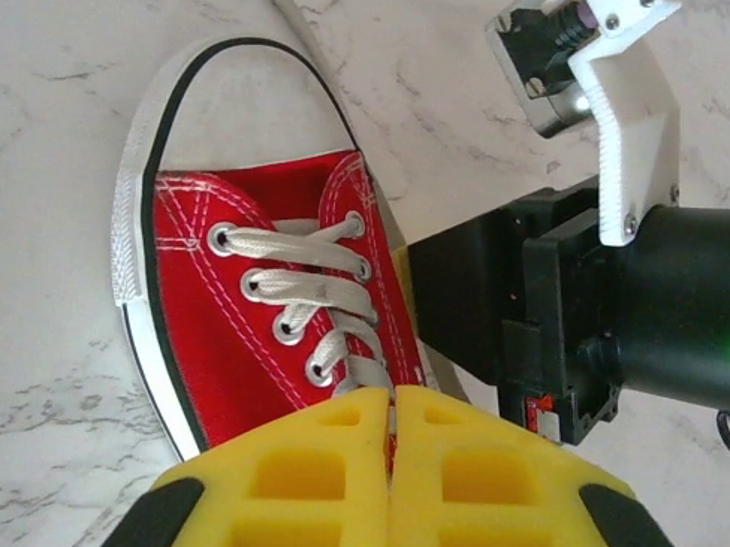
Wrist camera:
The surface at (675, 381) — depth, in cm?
15.3 centimeters

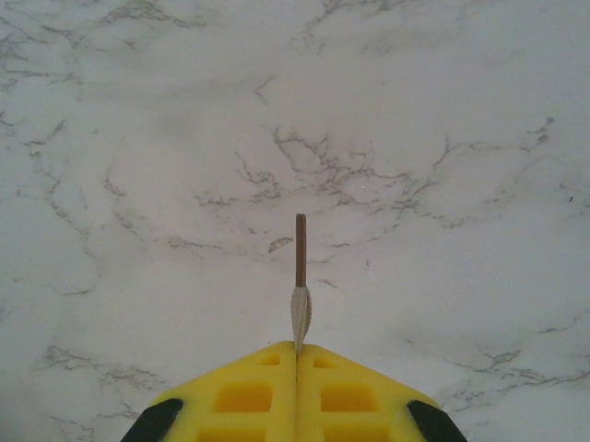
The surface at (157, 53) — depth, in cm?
21.0 centimeters

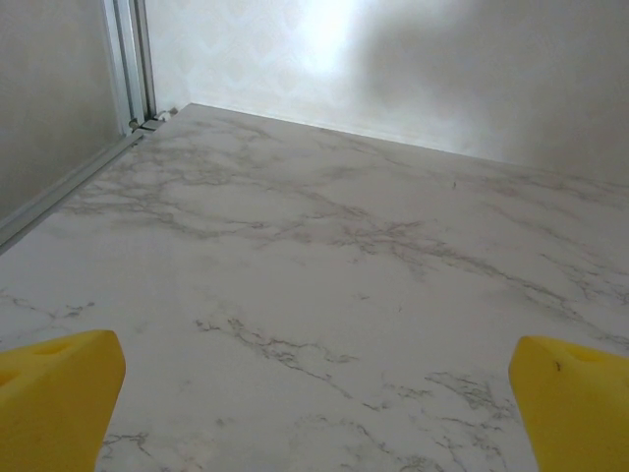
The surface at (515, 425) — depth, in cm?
20.5 centimeters

